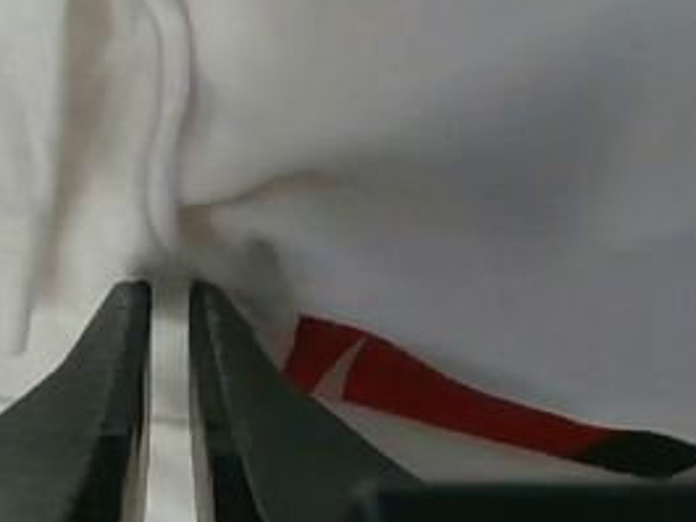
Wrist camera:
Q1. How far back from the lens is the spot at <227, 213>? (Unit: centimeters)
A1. 13.8

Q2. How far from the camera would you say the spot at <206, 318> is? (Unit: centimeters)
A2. 12.8

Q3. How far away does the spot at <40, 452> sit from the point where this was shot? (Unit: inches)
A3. 3.4

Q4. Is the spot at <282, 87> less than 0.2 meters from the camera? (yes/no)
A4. Yes

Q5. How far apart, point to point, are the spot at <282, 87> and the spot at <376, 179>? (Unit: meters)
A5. 0.016

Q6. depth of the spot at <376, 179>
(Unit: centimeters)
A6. 12.8

